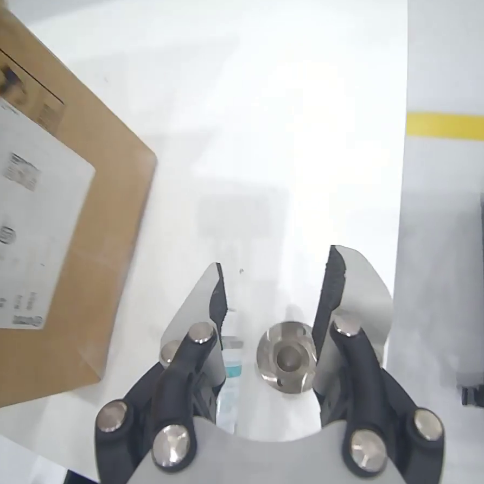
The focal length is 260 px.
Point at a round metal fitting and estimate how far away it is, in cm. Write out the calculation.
Position in the image: (286, 356)
Edge pixels: (286, 321), (286, 393)
Apparent size = 393 - 321 = 72 px
Physical size ≈ 5.5 cm
Depth = focal length * physical size / apparent size = 260 * 5.5 / 72 = 19.9 cm
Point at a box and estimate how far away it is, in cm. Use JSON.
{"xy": [83, 300], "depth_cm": 21.6}
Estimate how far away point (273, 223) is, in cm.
23.7
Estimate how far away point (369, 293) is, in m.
0.10
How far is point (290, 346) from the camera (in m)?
0.20
